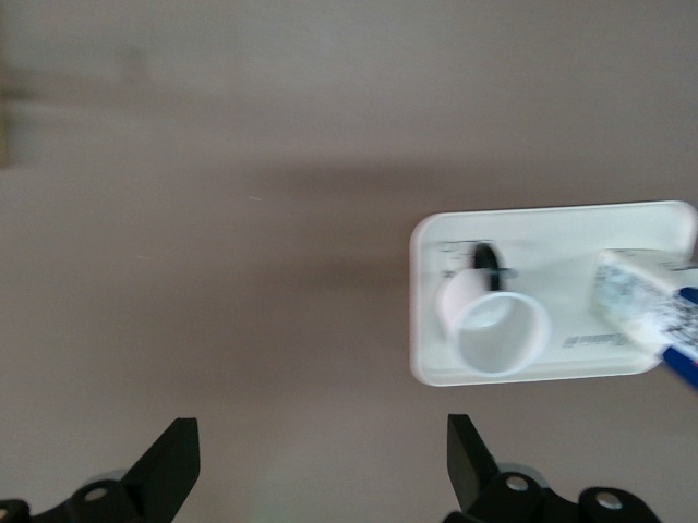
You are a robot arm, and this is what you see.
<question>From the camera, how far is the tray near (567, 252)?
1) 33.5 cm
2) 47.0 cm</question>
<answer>2</answer>
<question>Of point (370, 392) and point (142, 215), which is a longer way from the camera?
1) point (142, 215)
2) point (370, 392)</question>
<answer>2</answer>
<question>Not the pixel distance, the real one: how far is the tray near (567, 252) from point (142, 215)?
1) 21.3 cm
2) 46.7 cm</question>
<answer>2</answer>
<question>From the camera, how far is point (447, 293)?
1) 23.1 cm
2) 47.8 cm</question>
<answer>2</answer>
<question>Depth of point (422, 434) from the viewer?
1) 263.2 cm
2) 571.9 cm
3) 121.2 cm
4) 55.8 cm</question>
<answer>4</answer>
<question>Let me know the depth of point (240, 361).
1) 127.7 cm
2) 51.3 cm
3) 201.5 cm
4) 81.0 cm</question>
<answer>2</answer>
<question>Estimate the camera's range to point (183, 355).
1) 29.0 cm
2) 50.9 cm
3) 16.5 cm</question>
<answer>2</answer>
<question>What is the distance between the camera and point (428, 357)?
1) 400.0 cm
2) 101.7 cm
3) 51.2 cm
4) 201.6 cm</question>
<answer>3</answer>
